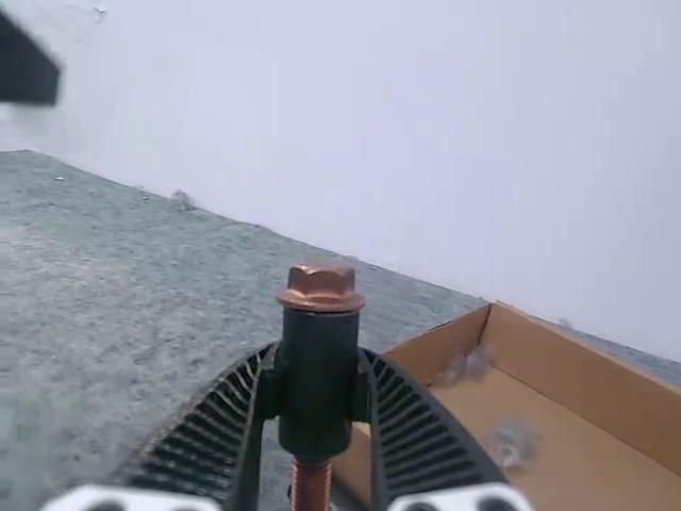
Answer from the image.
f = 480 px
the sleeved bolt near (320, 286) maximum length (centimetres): 1.7
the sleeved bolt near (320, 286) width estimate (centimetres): 1.1
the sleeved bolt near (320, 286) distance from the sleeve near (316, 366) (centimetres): 1.9
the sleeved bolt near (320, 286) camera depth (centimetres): 11.5
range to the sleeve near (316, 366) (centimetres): 11.6
